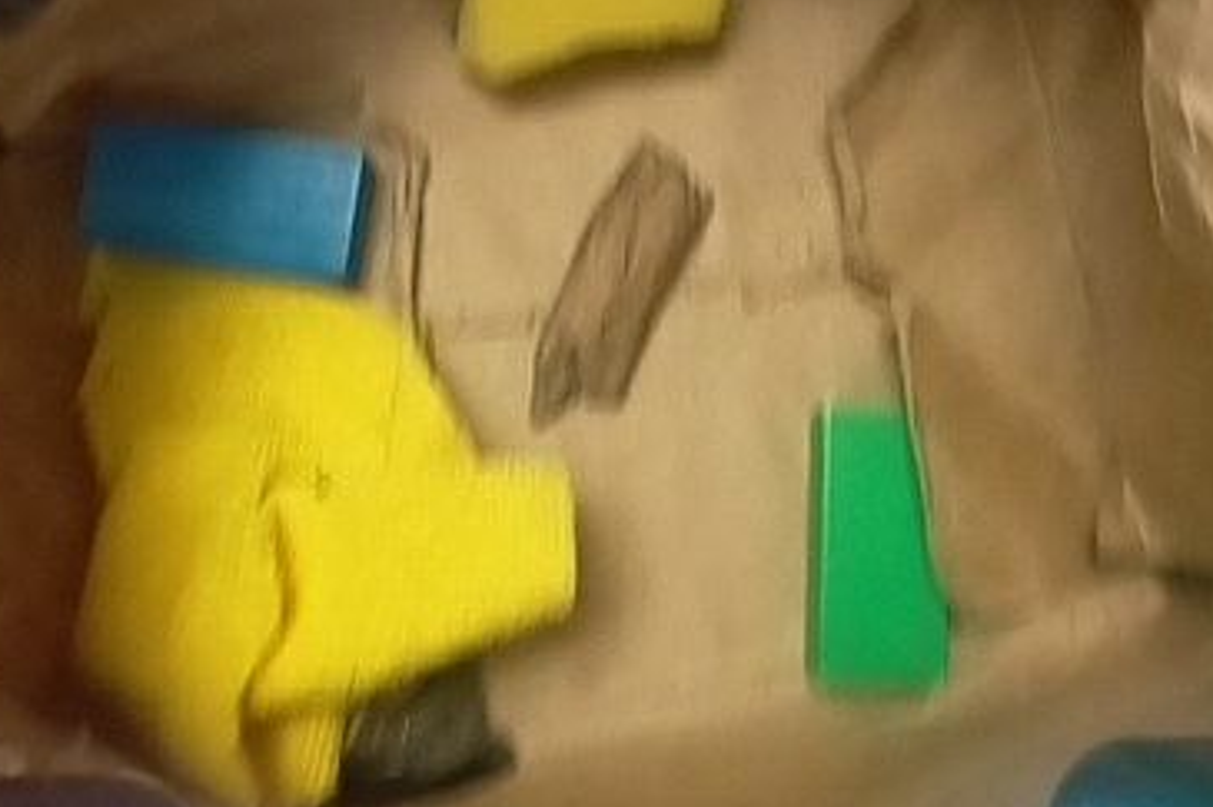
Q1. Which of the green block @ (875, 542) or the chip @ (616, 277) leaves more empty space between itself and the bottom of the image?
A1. The chip

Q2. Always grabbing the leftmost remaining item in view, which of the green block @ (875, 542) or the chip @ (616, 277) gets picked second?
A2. The green block

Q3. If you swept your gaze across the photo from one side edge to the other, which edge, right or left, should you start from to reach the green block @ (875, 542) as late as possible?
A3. Left

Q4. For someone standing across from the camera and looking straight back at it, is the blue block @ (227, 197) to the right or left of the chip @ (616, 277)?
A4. Right

